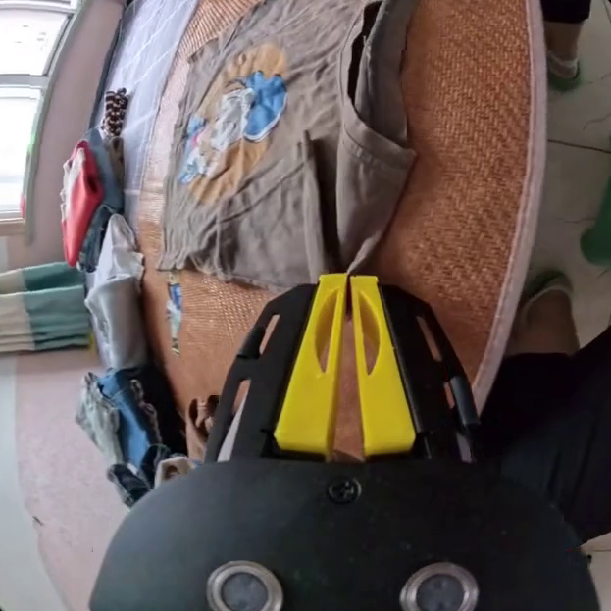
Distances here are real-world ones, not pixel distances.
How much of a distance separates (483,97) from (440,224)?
0.394ft

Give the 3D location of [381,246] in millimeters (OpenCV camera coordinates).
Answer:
(67, -52, 236)

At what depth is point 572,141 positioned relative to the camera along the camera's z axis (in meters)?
0.475

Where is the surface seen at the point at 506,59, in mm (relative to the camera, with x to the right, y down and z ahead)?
(166, -211, 133)

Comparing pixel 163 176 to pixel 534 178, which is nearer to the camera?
pixel 534 178

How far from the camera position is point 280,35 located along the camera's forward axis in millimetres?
276

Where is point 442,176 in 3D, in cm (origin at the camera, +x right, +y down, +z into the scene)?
(11.2, -10.6, 19.3)

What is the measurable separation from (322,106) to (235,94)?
0.675ft

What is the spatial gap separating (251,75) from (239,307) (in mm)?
350

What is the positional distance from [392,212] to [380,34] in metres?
0.175

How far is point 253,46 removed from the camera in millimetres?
319

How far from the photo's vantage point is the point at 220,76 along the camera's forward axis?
1.281ft

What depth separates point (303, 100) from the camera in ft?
0.871

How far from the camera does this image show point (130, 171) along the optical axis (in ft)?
2.536

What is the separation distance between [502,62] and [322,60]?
7.77 inches

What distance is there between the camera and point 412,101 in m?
0.191

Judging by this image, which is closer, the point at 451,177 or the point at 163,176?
the point at 451,177

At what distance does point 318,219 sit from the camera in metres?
0.258

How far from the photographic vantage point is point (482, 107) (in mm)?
158

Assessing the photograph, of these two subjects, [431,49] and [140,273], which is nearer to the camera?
[431,49]

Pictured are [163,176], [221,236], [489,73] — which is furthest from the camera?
[163,176]

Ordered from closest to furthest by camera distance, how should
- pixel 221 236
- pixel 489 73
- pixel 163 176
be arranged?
1. pixel 489 73
2. pixel 221 236
3. pixel 163 176

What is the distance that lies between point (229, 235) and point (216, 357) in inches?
8.06
